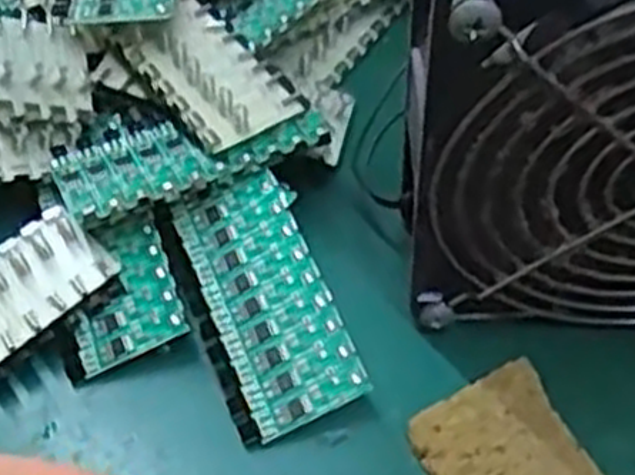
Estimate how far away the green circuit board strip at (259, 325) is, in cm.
27.6
